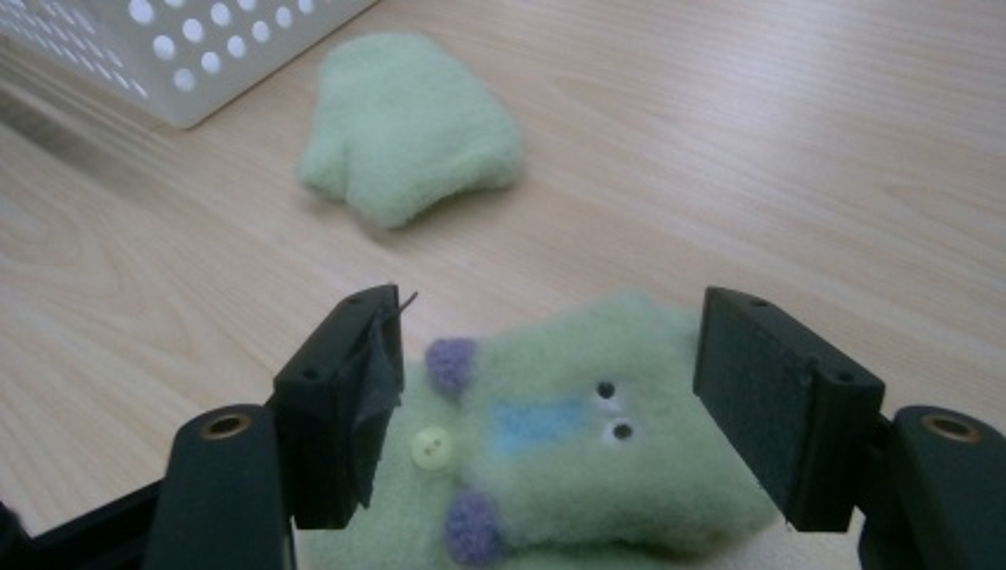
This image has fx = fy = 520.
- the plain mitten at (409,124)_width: 8.4 cm
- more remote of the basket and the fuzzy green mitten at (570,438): the basket
